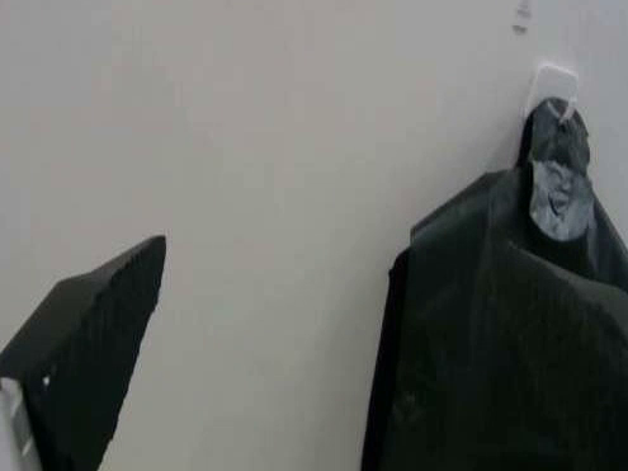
(1) Find the distance between the surface at 193,191 and the surface at 600,46.
Solution: 462mm
(2) How far does the surface at 193,191 lie from the point of view of this shot?
Solution: 449mm
(3) What's the range from the camera to the surface at 81,142?
Solution: 429mm
(4) Next, the distance between the surface at 283,437 and the surface at 383,230.
Solution: 227mm
(5) What's the z-distance of the surface at 386,274 from the camera?
Solution: 486mm
(6) Depth of the surface at 283,437 from the viewer?
Solution: 506mm
(7) Looking at this photo, what's the depth of the surface at 600,46?
Solution: 470mm
